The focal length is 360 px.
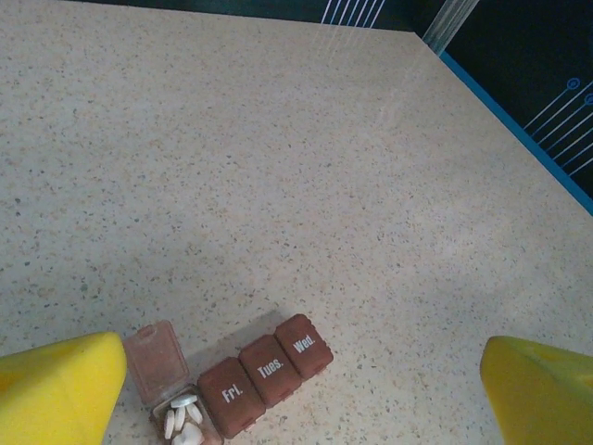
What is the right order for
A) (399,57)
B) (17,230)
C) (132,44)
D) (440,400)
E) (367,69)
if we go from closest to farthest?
(17,230)
(440,400)
(132,44)
(367,69)
(399,57)

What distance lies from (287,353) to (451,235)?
0.247 meters

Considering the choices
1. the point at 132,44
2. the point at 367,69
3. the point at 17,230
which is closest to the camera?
the point at 17,230

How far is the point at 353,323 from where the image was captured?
291mm

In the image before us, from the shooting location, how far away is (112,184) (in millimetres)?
288

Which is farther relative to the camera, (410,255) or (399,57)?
(399,57)

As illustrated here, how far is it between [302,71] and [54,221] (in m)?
0.352

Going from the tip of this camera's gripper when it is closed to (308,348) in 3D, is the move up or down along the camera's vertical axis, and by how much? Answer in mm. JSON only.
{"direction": "down", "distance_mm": 50}

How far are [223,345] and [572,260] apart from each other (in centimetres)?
44.6

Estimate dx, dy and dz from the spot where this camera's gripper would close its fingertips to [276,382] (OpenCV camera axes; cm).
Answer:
(-1.4, 6.5, 12.9)

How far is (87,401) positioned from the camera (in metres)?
0.079

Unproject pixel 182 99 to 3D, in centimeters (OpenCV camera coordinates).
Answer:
(-11.8, -12.6, 37.1)

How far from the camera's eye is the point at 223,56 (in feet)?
1.445

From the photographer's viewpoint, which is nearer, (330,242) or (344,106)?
(330,242)

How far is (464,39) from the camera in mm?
698

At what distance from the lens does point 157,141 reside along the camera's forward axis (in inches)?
12.95

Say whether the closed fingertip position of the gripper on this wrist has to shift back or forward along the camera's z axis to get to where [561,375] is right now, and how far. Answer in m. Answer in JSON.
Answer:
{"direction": "back", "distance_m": 0.025}

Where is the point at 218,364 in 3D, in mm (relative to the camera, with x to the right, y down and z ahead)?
(-47, 87, 218)

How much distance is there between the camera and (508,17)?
2.052 feet

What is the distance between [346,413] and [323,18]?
0.571 meters

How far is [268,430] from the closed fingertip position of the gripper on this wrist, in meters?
0.166

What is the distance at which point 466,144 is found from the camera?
0.524m

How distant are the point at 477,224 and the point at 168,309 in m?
0.353

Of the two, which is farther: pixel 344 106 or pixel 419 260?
pixel 344 106

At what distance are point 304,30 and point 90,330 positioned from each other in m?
0.511

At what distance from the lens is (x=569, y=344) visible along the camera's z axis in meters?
0.361

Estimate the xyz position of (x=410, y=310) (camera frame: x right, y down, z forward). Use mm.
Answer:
(101, 78, 318)
